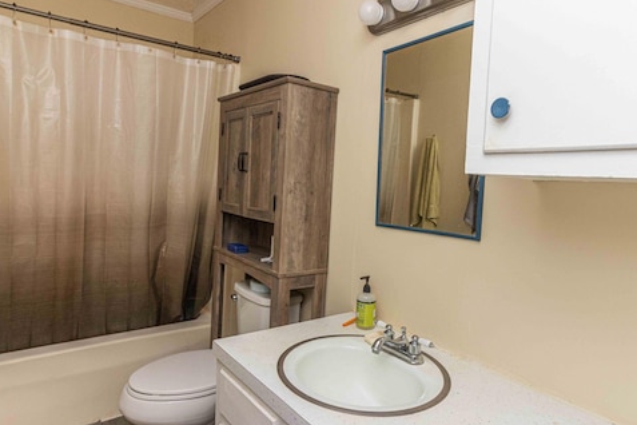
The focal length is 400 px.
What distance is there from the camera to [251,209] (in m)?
1.65

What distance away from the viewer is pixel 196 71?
7.06 ft

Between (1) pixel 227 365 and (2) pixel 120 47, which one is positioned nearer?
(1) pixel 227 365

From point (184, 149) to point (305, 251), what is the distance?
1.03 metres

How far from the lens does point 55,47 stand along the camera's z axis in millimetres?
1823

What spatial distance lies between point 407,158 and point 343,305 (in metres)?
0.61

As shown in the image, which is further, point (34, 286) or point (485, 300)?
point (34, 286)

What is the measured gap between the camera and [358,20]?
4.82ft

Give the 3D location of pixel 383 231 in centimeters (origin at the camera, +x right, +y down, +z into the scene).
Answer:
(23, 7, 138)

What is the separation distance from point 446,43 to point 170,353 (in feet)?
6.55

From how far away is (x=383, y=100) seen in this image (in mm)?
1360

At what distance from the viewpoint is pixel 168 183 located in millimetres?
2122

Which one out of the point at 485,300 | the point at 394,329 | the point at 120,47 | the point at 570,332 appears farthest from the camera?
the point at 120,47

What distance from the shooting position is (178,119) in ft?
6.97

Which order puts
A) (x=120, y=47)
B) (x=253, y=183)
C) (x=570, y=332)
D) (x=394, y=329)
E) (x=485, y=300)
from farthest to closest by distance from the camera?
1. (x=120, y=47)
2. (x=253, y=183)
3. (x=394, y=329)
4. (x=485, y=300)
5. (x=570, y=332)

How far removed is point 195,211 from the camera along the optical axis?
2.20 metres

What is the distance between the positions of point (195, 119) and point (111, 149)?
445 mm

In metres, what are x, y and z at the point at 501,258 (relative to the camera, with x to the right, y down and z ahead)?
(0.48, 0.12, 1.05)

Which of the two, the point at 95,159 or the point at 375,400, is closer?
the point at 375,400

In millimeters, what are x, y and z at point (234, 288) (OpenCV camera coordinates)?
(-405, 365, 1915)

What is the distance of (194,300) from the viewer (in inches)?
89.2

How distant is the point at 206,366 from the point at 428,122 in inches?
52.7

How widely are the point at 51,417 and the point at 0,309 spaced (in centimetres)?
57
